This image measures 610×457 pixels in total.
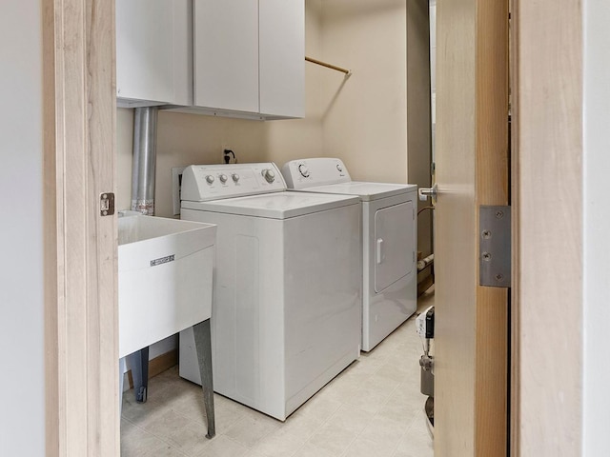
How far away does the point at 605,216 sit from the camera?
404 mm

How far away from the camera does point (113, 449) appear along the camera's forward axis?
1.09 m

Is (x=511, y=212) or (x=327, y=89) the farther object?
(x=327, y=89)

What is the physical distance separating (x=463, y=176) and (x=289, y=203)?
140 centimetres

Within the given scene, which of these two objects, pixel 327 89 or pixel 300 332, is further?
pixel 327 89

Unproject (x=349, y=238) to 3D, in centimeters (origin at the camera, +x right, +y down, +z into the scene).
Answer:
(24, 5, 228)

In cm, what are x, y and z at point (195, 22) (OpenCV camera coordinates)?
(-49, -92, 192)

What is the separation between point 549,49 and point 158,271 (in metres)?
1.34

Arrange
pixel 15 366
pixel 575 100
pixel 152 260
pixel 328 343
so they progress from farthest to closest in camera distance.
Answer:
1. pixel 328 343
2. pixel 152 260
3. pixel 15 366
4. pixel 575 100

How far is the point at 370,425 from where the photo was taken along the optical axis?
6.09 feet

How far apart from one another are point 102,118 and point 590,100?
969 mm

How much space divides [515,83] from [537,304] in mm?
225

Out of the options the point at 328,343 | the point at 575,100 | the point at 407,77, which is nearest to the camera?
the point at 575,100

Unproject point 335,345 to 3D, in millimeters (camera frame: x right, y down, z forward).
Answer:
(155, 604, 2221)

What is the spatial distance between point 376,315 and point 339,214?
738 mm

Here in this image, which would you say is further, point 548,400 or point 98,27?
point 98,27

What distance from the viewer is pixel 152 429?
1821 millimetres

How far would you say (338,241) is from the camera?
219 centimetres

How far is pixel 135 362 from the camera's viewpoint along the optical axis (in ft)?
6.74

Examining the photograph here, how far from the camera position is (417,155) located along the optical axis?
3.54 meters

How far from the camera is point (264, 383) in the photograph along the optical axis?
1.93m

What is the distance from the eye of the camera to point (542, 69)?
417 millimetres

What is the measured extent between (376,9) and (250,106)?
5.53 feet
